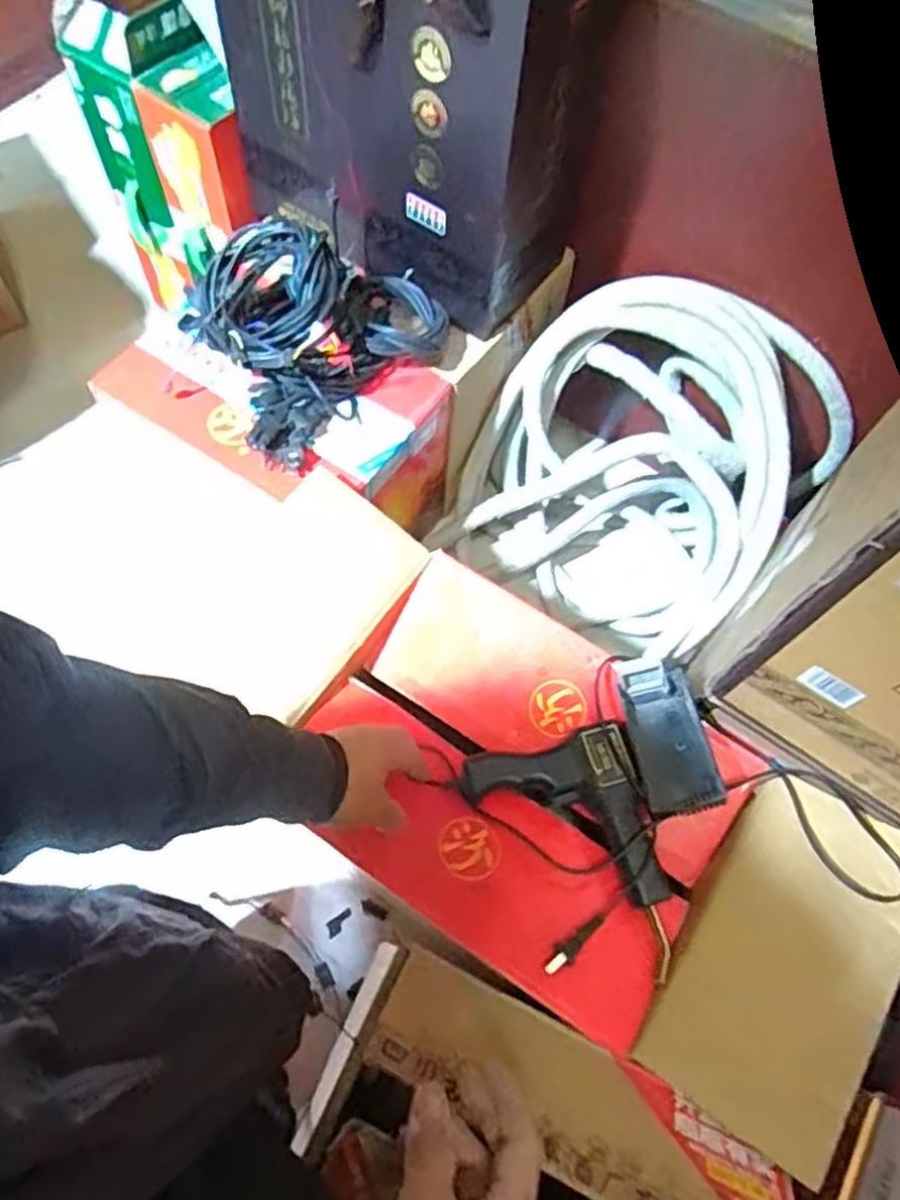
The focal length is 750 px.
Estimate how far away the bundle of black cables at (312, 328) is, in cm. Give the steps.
Edges: (249, 444), (428, 295)
Actual size ≈ 25.3 cm
Size in the image = sqrt((428 - 249)^2 + (444 - 295)^2) = 233 px
Distance from the camera = focal length * actual size / size in the image = 750 * 25.3 / 233 = 81.4 cm
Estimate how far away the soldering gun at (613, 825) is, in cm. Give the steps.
Edges: (468, 757), (574, 959)
Actual size ≈ 19.9 cm
Size in the image = sqrt((574 - 468)^2 + (959 - 757)^2) = 228 px
Distance from the camera = focal length * actual size / size in the image = 750 * 19.9 / 228 = 65.5 cm
